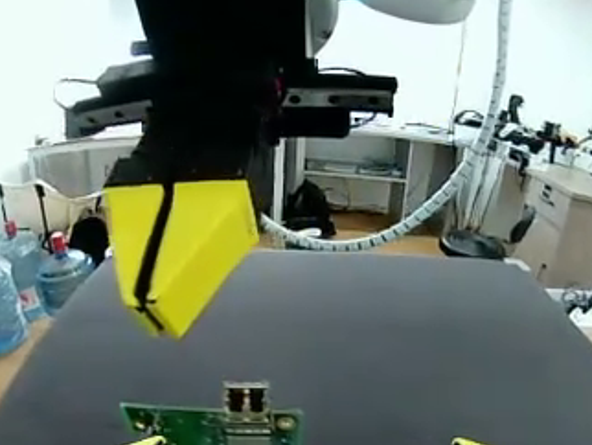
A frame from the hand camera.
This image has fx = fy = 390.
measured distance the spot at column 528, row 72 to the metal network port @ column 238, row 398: 313.9 cm.
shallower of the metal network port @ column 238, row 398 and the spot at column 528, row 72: The metal network port @ column 238, row 398.
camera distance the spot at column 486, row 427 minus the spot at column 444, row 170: -244.7 cm.
